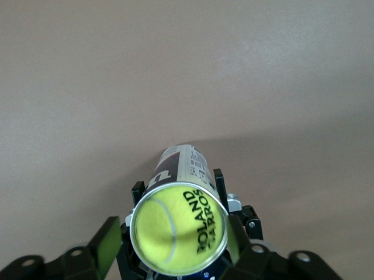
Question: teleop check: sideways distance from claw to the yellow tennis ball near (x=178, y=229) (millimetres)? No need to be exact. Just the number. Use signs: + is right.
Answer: 4

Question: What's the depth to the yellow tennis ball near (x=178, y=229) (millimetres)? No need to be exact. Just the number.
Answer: 163

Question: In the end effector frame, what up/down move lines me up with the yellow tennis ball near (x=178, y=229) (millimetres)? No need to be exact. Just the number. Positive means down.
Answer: 4

